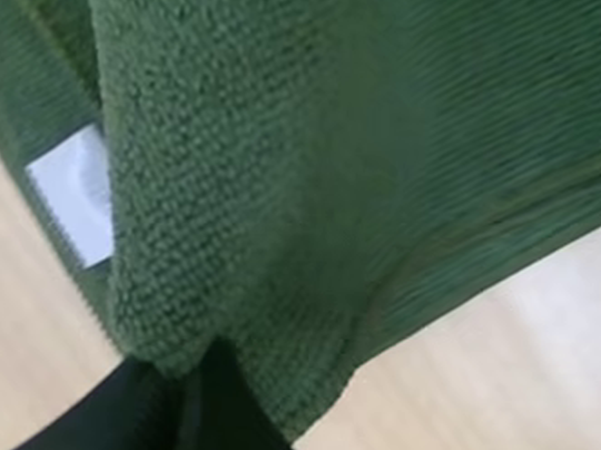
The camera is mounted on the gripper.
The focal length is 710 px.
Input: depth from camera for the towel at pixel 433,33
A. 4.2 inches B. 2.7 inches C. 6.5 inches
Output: C
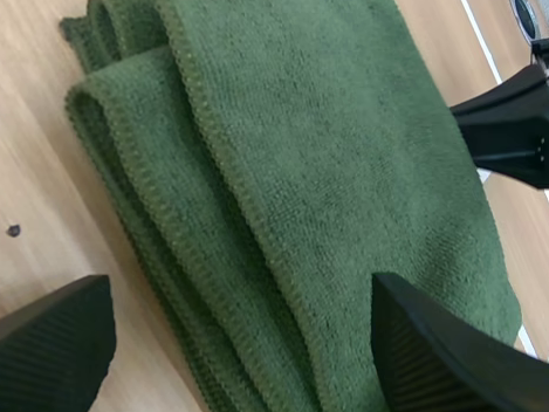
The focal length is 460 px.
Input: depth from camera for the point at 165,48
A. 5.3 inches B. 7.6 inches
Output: A
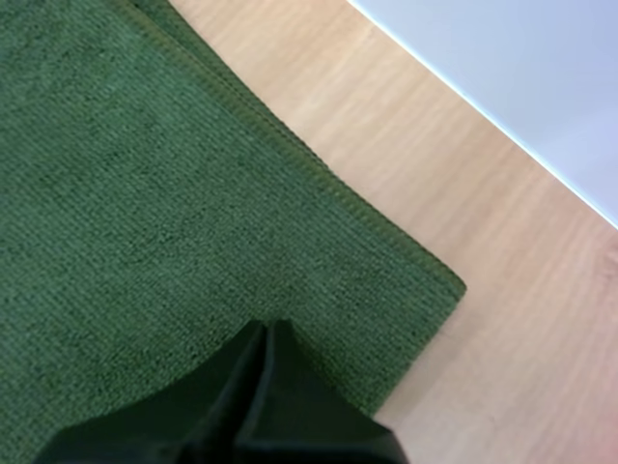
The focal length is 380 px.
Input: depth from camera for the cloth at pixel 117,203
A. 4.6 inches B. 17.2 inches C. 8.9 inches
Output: A
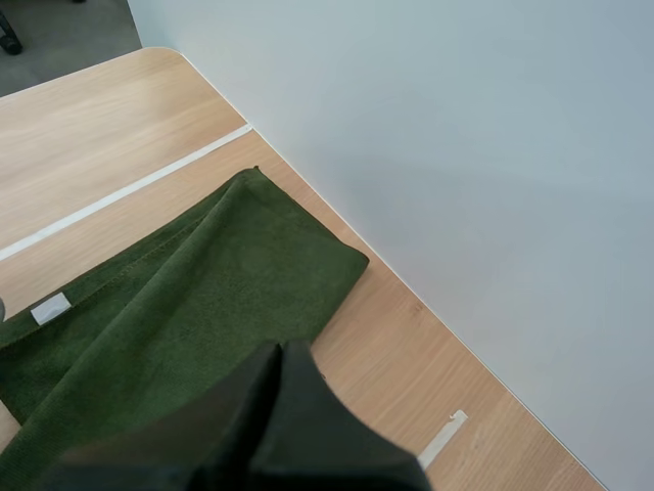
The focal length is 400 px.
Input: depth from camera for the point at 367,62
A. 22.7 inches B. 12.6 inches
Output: B
